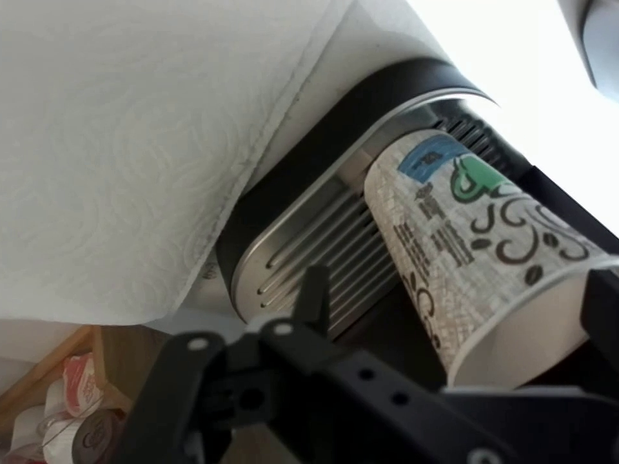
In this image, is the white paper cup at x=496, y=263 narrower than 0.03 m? No.
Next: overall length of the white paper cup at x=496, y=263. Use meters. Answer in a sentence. A ruler laid along the white paper cup at x=496, y=263 would read about 0.120 m.
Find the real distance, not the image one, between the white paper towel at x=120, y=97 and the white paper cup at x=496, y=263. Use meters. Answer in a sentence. A straight line from the white paper towel at x=120, y=97 to the white paper cup at x=496, y=263 would be 0.172 m long.
